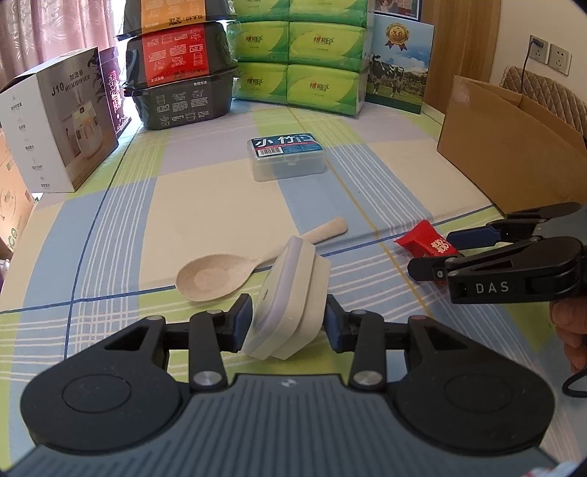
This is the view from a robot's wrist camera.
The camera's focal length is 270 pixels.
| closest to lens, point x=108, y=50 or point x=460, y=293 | point x=460, y=293 |
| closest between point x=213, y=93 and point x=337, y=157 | point x=337, y=157 |
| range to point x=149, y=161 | 13.4 in |
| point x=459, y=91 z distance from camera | 11.3 in |
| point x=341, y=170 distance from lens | 12.6 in |
